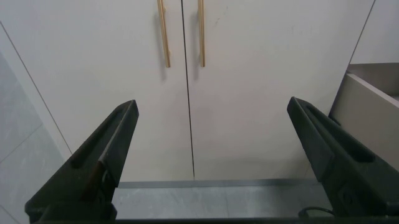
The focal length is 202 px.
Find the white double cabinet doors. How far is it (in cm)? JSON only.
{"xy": [250, 93], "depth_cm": 50.9}
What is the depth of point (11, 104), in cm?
47.1
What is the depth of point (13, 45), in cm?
43.7
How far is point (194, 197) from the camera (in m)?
0.788
